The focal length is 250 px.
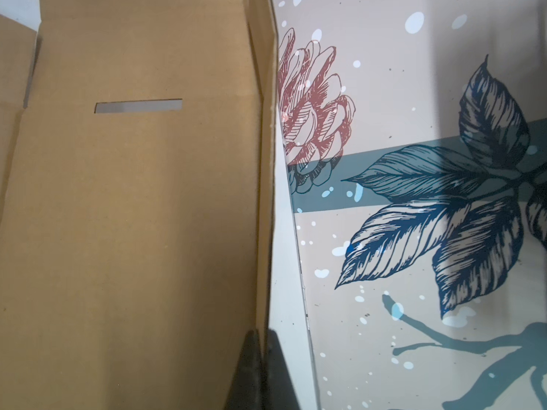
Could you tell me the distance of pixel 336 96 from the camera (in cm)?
41.7

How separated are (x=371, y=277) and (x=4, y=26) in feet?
1.639

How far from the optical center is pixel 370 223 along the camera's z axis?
0.428m

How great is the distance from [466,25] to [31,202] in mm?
473

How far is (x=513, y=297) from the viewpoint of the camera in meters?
0.345

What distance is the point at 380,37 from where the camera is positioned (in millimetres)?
371

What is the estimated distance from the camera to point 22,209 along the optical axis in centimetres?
13.5

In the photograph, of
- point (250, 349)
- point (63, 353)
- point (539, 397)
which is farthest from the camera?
point (539, 397)

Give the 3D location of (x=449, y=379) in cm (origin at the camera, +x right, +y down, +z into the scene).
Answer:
(27.0, 25.1, 40.2)

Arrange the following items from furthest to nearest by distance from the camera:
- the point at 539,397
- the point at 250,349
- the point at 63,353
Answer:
the point at 539,397 → the point at 63,353 → the point at 250,349

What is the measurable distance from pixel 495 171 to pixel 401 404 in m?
0.387

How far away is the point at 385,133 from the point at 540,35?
179 millimetres

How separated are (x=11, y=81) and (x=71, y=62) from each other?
0.122ft

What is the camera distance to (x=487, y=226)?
0.348 metres

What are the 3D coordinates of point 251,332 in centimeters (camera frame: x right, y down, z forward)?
(-0.8, 4.3, 9.0)

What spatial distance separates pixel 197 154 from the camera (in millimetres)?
132

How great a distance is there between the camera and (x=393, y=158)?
1.289ft

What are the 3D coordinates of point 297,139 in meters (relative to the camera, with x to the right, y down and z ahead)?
(0.043, -0.114, 0.463)

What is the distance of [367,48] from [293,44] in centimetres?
12.7

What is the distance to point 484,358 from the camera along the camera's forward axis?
14.70 inches

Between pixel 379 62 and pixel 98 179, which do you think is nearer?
pixel 98 179

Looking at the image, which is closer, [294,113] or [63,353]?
[63,353]

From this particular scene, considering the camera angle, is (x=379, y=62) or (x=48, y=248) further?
(x=379, y=62)
